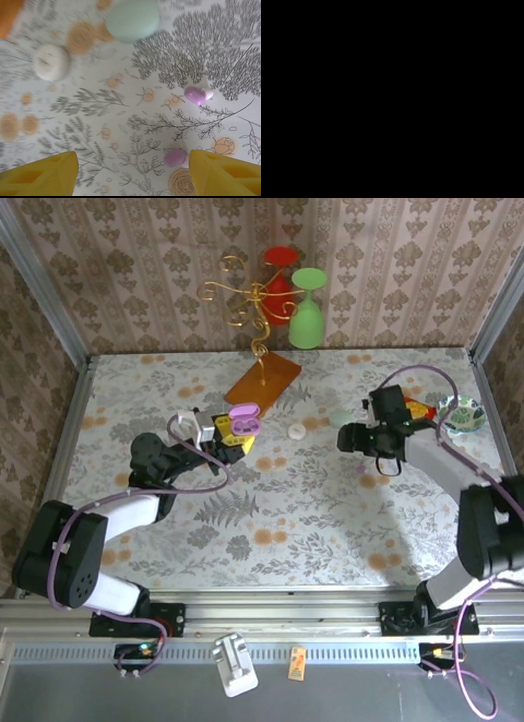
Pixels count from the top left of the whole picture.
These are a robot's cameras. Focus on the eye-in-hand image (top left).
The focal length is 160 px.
1. Estimate how far from the lens the white pebble-shaped case located at (51,62) is. No need to be exact. Use a full sentence.
In camera coordinates, the white pebble-shaped case located at (51,62) has a depth of 20 centimetres.
2. Would the white pebble-shaped case located at (51,62) go between two walls 10 centimetres apart? Reply YES or NO.
YES
